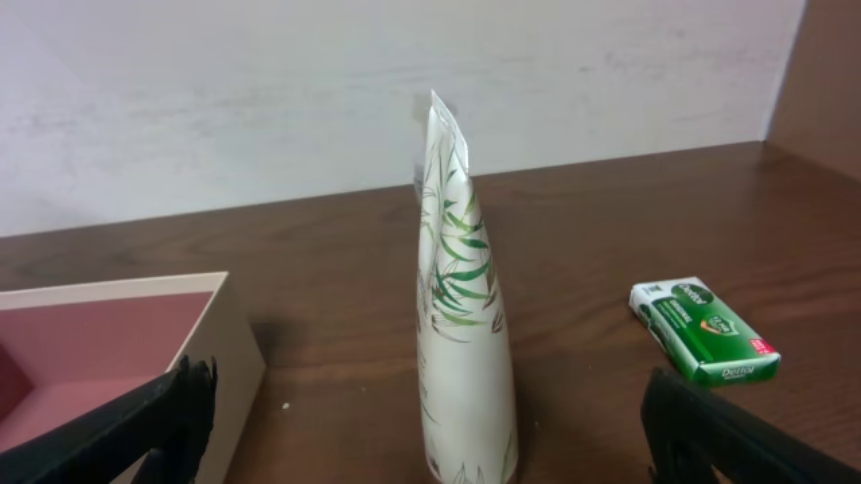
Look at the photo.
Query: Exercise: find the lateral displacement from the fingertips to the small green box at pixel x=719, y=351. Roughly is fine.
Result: 18 centimeters right
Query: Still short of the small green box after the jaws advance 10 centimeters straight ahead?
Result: yes
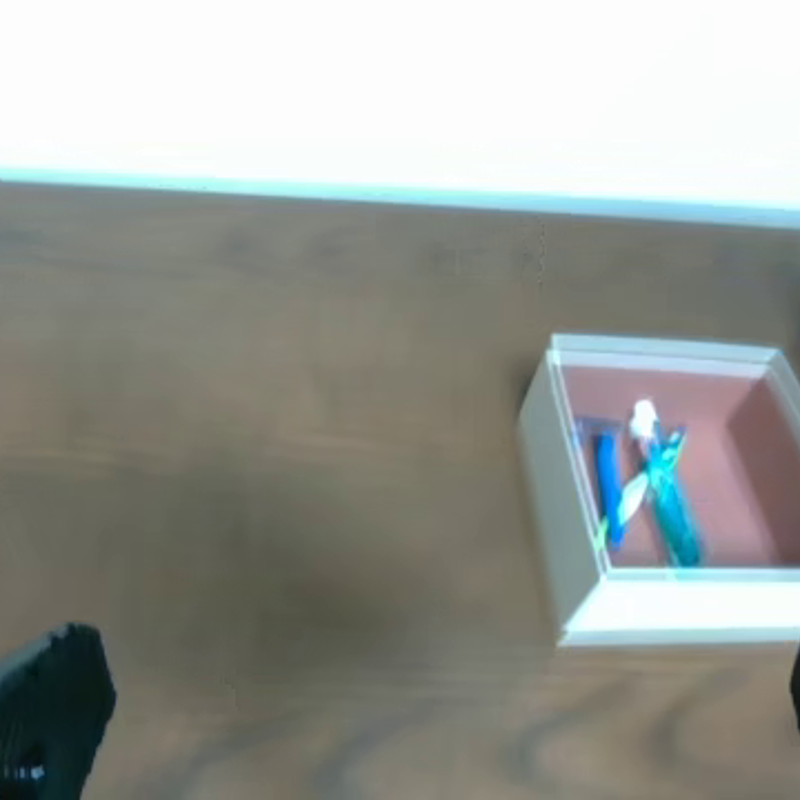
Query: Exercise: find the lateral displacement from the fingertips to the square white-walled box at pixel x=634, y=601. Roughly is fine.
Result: 12 centimeters right
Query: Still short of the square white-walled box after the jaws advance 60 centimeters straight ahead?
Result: no
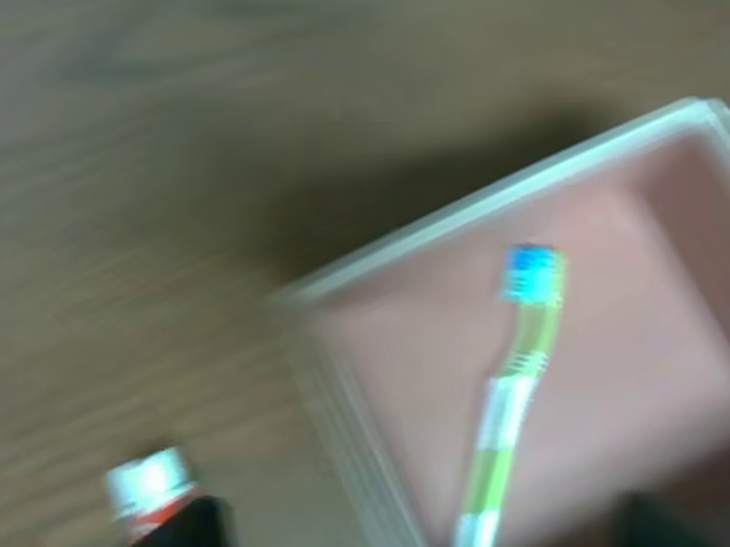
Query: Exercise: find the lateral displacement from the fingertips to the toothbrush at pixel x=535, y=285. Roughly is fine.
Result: 7 centimeters right
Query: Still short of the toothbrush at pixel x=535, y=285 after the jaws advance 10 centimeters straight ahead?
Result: yes
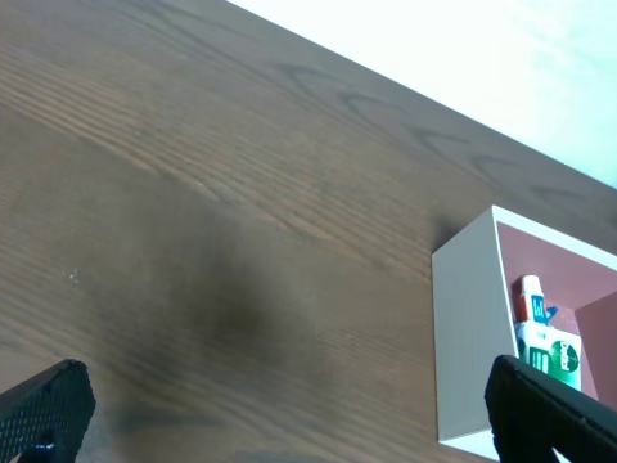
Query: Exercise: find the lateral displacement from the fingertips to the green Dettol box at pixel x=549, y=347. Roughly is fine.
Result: 24 centimeters right
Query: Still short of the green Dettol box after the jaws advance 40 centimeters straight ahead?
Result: no
